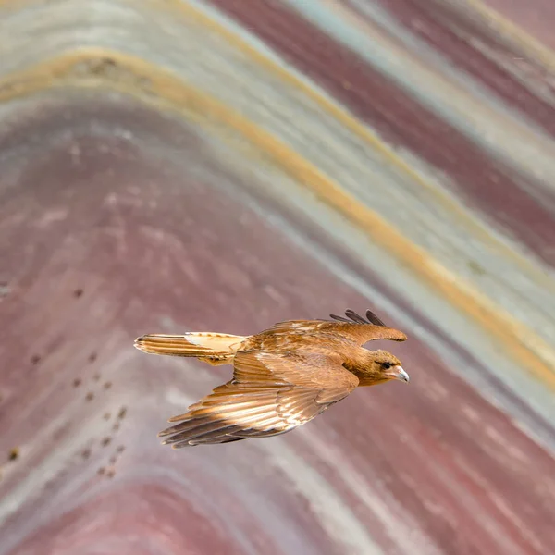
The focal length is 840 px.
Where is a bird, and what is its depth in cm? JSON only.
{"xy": [277, 376], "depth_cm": 146.9}
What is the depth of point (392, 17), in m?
1.835
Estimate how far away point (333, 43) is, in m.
1.873
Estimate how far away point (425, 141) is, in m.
1.861
